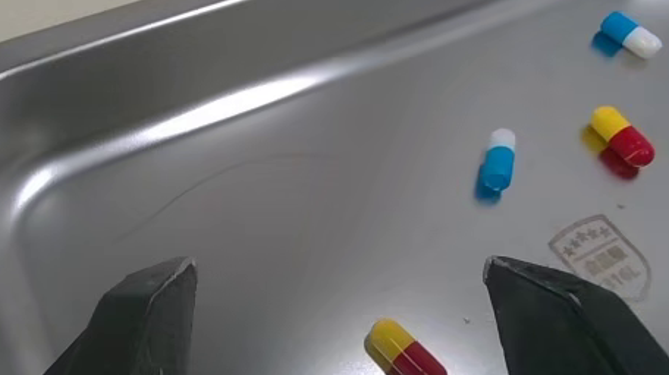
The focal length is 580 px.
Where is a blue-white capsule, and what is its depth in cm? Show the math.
Pixel: (622, 30)
Edges: (606, 18), (656, 52)
Size in pixels = √((656 - 606)² + (52 - 18)²) = 60 px
Actual size ≈ 1.8 cm
Depth = focal length × actual size / size in pixels = 580 × 1.8 / 60 = 17.4 cm
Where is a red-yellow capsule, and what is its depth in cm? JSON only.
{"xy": [407, 364], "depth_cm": 11.8}
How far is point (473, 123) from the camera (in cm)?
16.0
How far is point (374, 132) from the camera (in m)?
0.156
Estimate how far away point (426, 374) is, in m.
0.116
